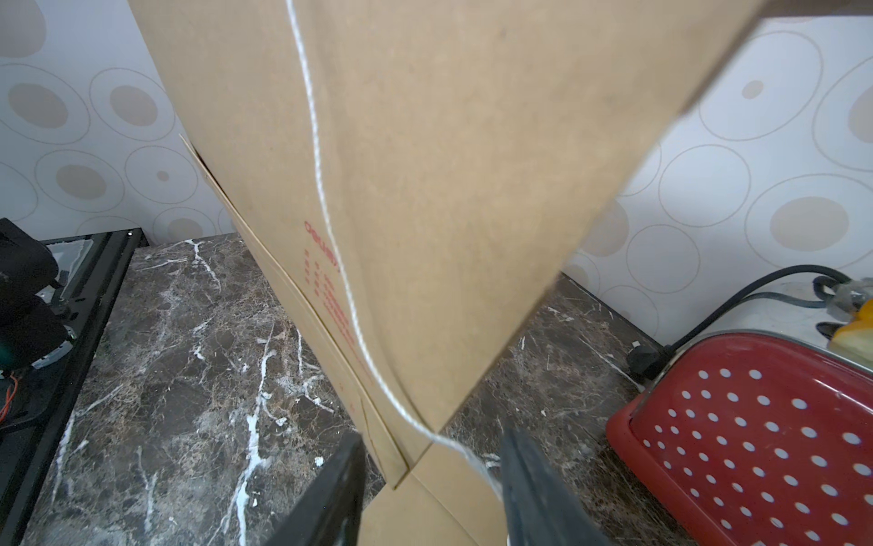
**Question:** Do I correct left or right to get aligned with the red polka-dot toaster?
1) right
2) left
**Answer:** 1)

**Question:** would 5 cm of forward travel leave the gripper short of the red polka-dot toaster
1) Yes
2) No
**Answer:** 1)

